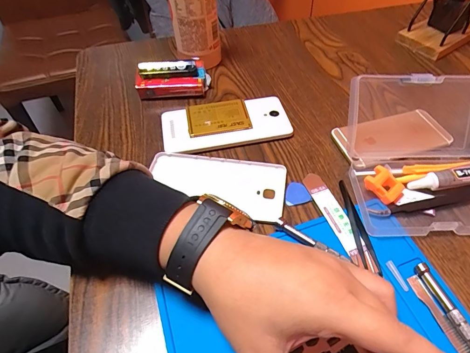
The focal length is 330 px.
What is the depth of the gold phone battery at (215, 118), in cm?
39.6
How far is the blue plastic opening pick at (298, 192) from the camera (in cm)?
33.9
